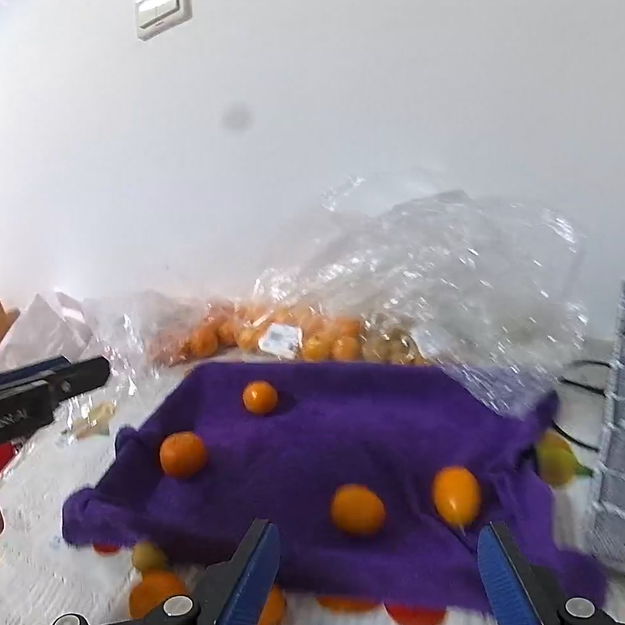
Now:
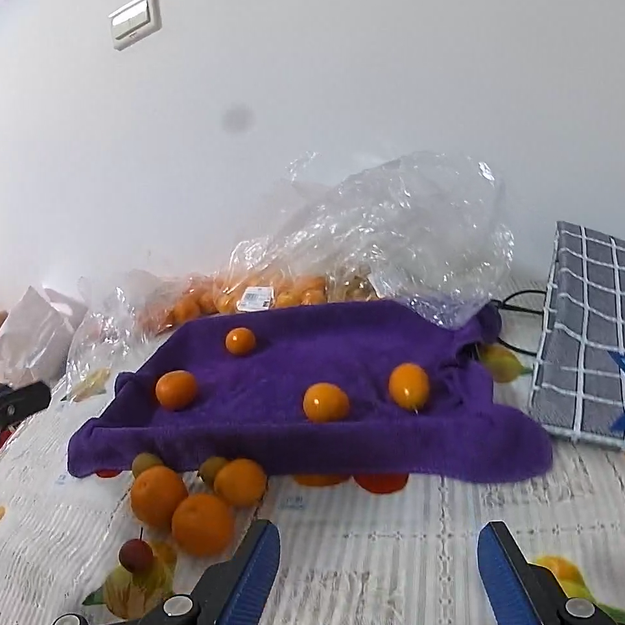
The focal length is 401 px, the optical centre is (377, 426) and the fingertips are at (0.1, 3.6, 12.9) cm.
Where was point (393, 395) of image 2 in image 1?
[437, 505]
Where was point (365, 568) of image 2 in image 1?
out of view
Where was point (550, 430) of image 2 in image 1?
[608, 565]
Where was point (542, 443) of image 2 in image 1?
[600, 586]
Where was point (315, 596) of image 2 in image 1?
out of view
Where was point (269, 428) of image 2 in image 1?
[290, 531]
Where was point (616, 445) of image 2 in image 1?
out of view
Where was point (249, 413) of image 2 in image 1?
[267, 498]
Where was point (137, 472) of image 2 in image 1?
[136, 566]
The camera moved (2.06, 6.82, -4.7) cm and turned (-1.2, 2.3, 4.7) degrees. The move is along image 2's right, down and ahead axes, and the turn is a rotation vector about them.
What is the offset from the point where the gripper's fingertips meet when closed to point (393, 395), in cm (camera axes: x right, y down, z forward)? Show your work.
In image 1: (437, 505)
Lens distortion: small
Without the rotation = (437, 505) rotated by (1.2, -2.3, -4.7) degrees = (426, 491)
Disparity in y = 491 - 395 = 96 px
Pixels from centre = 491 - 426 = 65 px
Depth = (focal length * move down - pixels from centre * move ahead) / disparity = (401 * 6.82 - 65 * (-4.7)) / 96 = (2734.82 - (-305.5)) / 96 = 3040.32 / 96 = 31.7 cm
Right of the camera = (x - centre x) * depth / focal length = (393 - 377) * 31.7 / 401 = 1.3 cm
Down from the camera = (y - centre y) * depth / focal length = (395 - 426) * 31.7 / 401 = -2.5 cm
From the fingertips = (right, down, depth) - fingertips = (1.3, -2.5, 31.7) - (0.1, 3.6, 12.9) = (1.2, -6.1, 18.8) cm
Between the fingers? no
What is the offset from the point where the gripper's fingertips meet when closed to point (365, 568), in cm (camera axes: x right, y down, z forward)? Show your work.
In image 1: out of view, so can't triangulate
Estimated depth: about 21.7 cm
Right of the camera: about -0.7 cm
Down from the camera: about 8.0 cm
From the fingertips = (right, down, depth) - fingertips = (-0.7, 8.0, 21.7) - (0.1, 3.6, 12.9) = (-0.8, 4.4, 8.8) cm
Between the fingers? no
